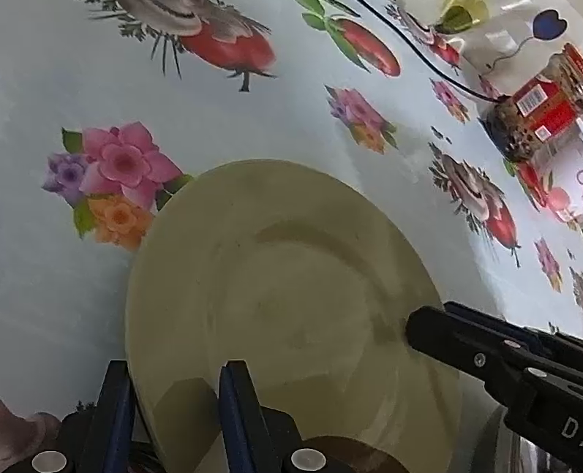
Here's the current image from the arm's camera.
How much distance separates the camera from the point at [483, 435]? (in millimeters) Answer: 212 mm
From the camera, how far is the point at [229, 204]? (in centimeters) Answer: 16.0 cm
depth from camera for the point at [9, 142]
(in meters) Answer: 0.135 m
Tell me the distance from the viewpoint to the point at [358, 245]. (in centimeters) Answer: 19.1 cm
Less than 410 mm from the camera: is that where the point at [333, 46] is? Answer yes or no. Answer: yes
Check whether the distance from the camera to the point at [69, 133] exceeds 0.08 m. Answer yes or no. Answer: yes
